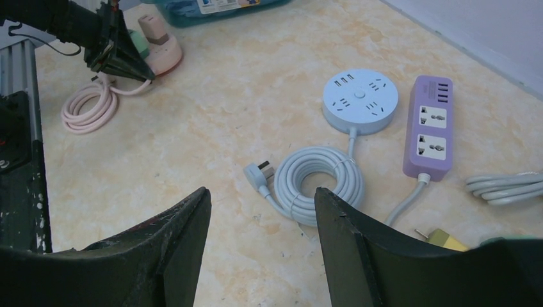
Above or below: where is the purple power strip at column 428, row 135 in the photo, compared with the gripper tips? above
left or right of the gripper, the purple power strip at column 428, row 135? right
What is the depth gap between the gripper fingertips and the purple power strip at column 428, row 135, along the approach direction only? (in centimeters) 16.9
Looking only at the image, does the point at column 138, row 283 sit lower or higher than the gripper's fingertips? lower
